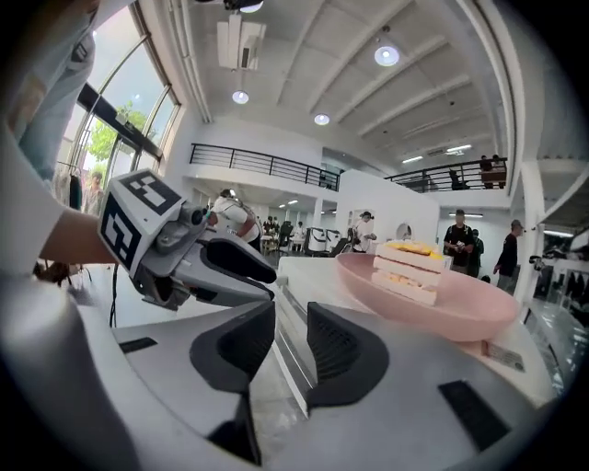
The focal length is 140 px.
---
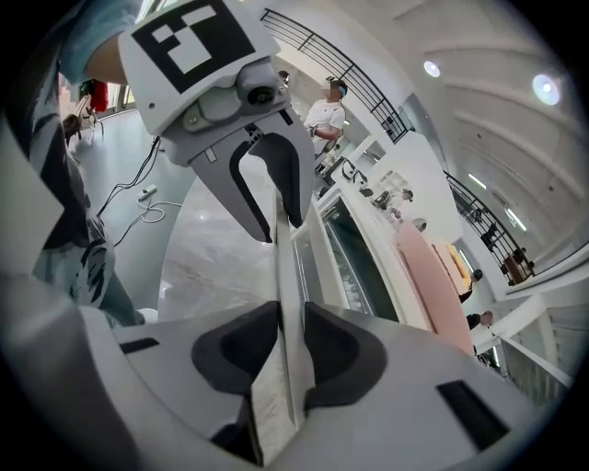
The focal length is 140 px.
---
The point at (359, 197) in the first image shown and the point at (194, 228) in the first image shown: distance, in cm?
Approximately 475 centimeters.
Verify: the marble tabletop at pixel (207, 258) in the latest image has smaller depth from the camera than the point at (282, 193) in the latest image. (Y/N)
N.
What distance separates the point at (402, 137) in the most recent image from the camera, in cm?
Its depth is about 337 centimeters.
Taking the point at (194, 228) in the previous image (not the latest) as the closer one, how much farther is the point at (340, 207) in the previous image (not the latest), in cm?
Roughly 472 centimeters farther from the camera.
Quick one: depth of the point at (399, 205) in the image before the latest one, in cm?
I'd say 296 centimeters.
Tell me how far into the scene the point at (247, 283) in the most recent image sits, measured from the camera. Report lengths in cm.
Maybe 30 centimeters.
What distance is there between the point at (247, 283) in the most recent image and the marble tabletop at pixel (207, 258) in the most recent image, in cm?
I'd say 11 centimeters.
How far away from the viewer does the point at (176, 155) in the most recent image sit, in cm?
Roughly 8 centimeters from the viewpoint.
